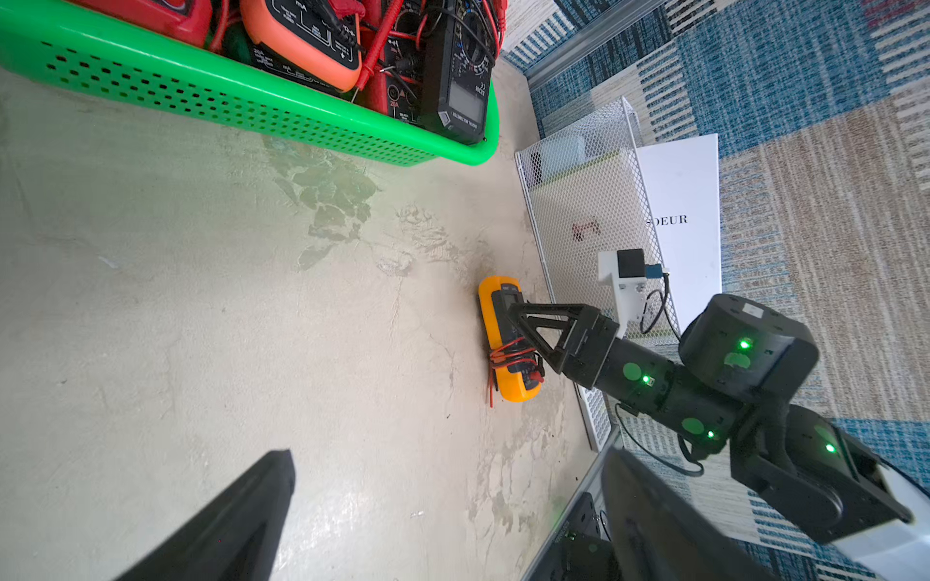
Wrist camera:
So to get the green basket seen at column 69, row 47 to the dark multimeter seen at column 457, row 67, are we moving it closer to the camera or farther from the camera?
Farther

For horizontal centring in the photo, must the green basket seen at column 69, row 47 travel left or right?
Right

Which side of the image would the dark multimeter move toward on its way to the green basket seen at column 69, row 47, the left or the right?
Left

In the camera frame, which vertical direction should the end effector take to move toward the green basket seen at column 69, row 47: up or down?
Up

